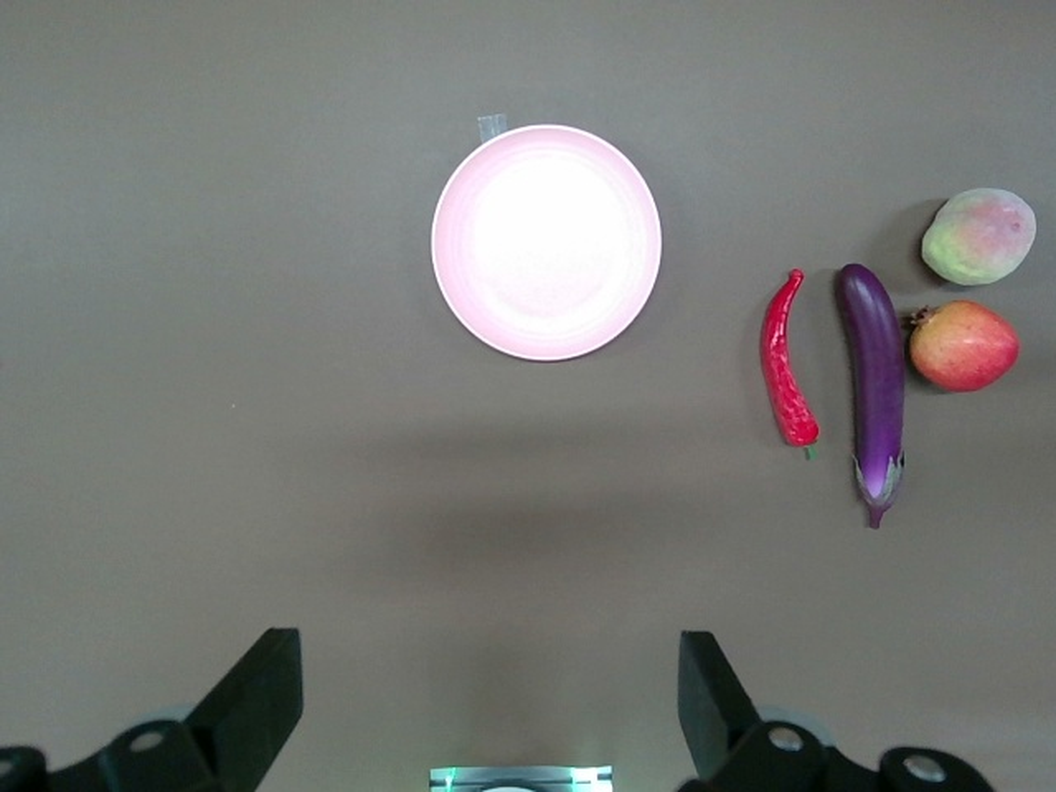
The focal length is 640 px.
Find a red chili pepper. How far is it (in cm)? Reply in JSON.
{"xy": [794, 416], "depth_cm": 58.1}
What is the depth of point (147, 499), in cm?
61.7
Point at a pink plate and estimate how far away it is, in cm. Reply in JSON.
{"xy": [548, 221], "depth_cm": 55.5}
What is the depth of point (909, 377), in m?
0.590
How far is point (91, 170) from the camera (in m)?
0.558
